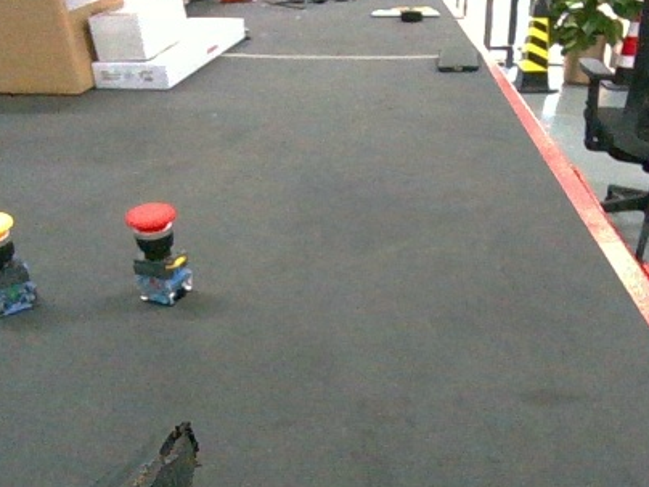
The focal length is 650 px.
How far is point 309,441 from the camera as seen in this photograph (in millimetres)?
400

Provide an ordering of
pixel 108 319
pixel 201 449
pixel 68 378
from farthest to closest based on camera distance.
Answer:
1. pixel 108 319
2. pixel 68 378
3. pixel 201 449

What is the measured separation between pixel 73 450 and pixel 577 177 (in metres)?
0.68

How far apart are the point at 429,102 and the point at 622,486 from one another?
2.854 feet

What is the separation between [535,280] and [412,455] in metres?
0.26

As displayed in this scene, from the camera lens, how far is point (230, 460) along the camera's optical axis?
1.279ft

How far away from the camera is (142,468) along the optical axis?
87 mm

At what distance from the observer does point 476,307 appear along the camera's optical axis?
1.765 feet

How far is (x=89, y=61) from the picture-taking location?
122.7 cm

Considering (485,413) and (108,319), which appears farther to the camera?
(108,319)

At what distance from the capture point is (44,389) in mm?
461

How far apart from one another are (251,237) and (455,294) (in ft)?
0.75

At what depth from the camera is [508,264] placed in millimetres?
610

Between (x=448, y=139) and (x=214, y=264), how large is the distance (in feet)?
1.54

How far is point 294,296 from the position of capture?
56.3 centimetres

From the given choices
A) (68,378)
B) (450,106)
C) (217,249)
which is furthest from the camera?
(450,106)

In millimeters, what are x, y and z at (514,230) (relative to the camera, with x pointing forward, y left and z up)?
(676, -203, 14)

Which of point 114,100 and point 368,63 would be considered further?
point 368,63

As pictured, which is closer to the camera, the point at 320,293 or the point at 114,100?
the point at 320,293

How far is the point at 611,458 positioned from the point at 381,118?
0.76 meters

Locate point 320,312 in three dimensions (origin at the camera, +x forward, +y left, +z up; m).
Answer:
(0.537, 0.003, -0.058)

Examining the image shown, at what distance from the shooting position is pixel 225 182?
2.702ft

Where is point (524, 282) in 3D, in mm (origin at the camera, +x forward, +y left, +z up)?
(575, -183, -35)
